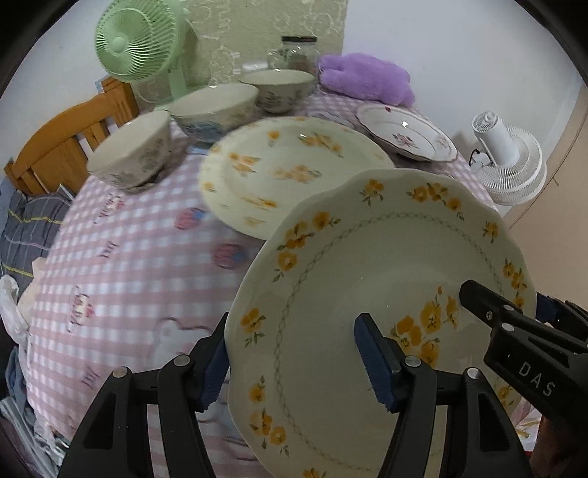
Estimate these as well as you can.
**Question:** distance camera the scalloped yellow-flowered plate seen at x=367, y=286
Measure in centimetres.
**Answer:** 12.8

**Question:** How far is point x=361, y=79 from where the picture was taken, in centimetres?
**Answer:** 35.4

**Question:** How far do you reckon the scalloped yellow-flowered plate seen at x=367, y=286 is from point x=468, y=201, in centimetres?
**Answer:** 9.0

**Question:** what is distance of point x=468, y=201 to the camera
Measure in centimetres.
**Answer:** 11.3

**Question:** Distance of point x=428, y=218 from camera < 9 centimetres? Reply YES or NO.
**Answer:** NO.

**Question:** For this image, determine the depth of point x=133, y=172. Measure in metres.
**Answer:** 0.185

